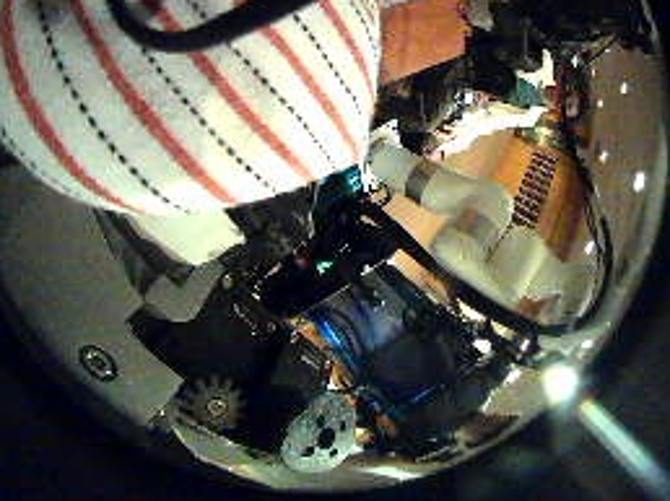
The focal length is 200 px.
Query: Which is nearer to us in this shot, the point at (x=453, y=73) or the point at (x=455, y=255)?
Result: the point at (x=455, y=255)
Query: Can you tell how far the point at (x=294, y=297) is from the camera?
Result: 475 millimeters
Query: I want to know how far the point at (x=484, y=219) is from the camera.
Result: 275 millimeters
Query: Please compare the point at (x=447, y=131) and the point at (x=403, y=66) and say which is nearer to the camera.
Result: the point at (x=403, y=66)
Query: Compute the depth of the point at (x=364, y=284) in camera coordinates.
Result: 381 millimeters
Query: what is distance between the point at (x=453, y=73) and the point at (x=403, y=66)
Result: 632 millimeters
